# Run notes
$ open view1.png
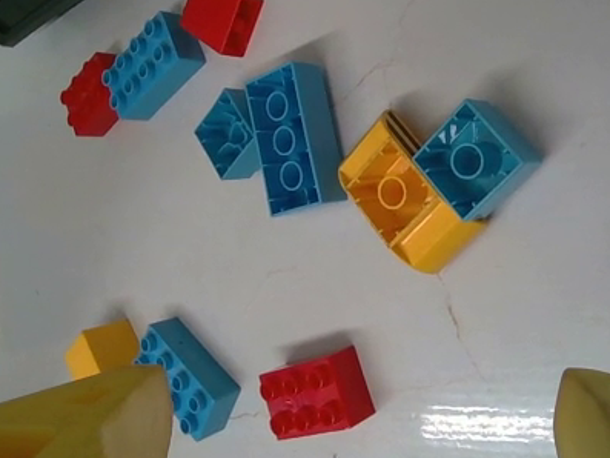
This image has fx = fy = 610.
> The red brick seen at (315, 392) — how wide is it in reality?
3.1 centimetres
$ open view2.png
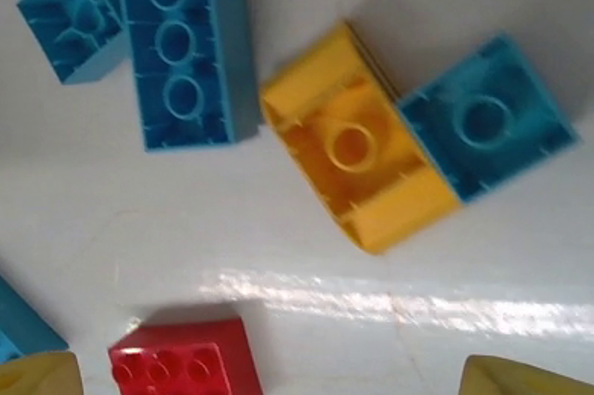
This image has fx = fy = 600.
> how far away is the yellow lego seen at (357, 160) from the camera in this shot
16.2 centimetres
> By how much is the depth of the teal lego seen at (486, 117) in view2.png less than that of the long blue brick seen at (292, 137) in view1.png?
11.6 centimetres
